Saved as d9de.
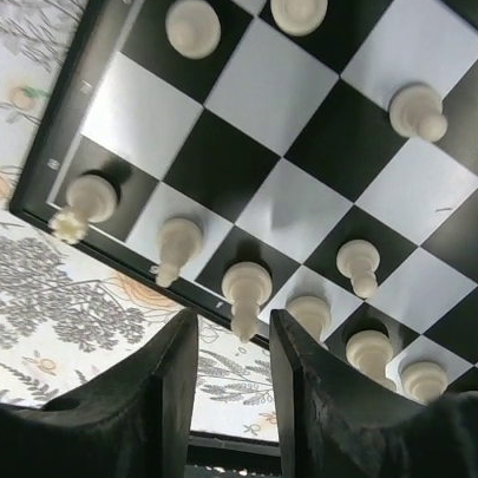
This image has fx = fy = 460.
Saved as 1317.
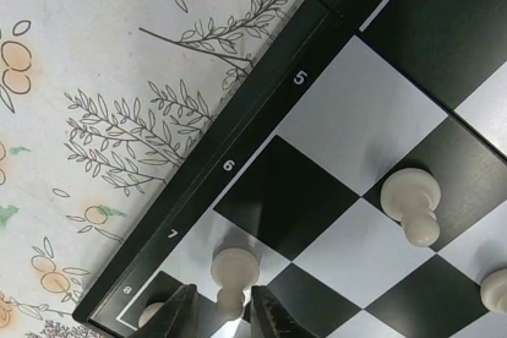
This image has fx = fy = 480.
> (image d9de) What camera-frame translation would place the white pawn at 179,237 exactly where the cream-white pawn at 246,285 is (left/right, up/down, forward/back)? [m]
Right: 0.025 meters / down: 0.018 meters / forward: 0.005 meters.
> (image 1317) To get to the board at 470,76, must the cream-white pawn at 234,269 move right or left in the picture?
Right.
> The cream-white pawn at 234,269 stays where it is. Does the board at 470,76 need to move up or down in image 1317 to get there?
Down.
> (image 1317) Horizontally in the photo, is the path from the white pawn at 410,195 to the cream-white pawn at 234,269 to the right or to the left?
Left.
